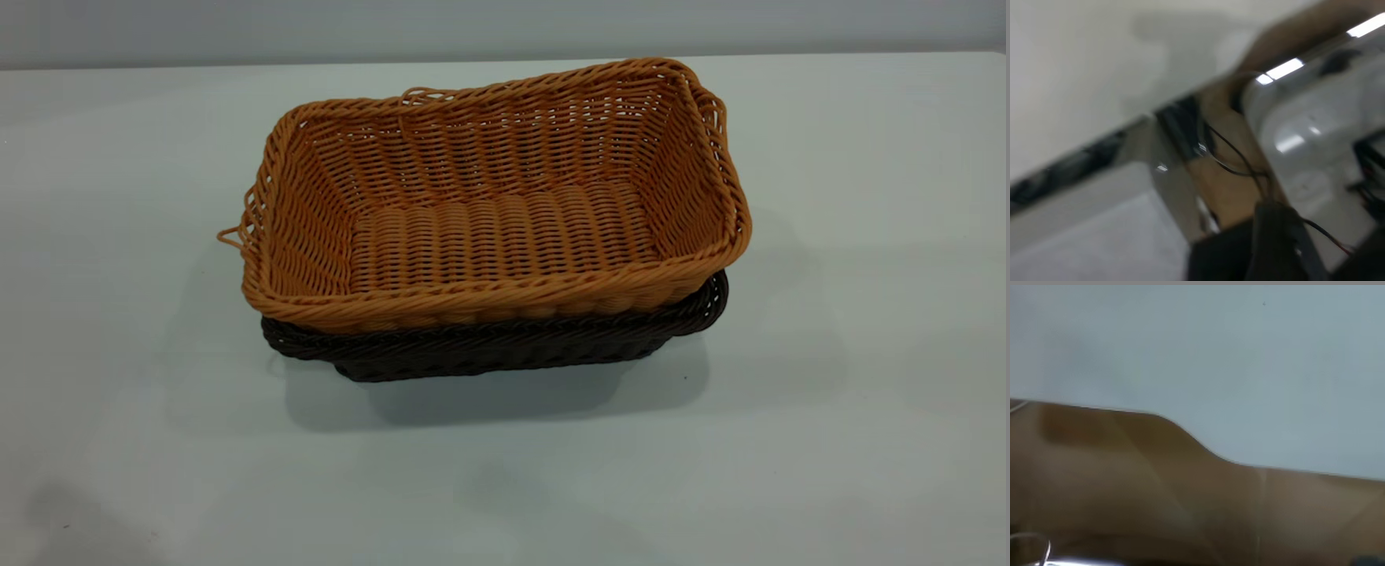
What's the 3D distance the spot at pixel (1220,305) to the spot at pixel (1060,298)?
10.1 cm
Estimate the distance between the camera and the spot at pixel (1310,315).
41.3 cm
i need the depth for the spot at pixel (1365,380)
40.6 cm
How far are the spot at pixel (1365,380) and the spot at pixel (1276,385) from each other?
5.2 cm
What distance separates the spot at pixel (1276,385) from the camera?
41.7 cm
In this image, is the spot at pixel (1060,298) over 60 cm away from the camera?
No
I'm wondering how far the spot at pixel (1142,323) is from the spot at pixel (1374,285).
14.0 cm
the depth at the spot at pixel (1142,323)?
43.5 cm
